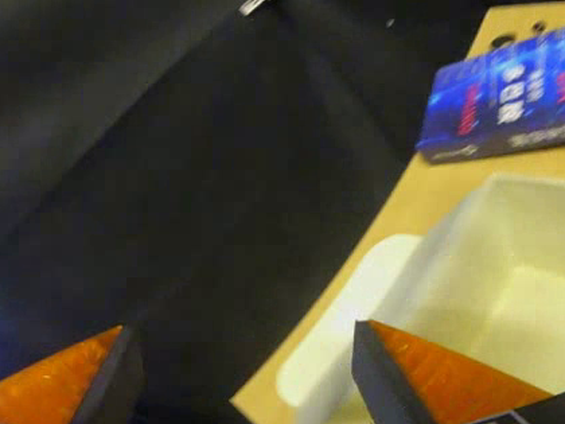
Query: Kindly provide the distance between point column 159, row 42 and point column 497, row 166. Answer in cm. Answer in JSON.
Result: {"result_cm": 60.6}
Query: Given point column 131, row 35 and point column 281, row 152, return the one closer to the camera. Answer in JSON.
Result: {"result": "point column 131, row 35"}
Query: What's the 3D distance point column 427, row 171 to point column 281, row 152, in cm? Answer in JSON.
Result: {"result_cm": 40.1}
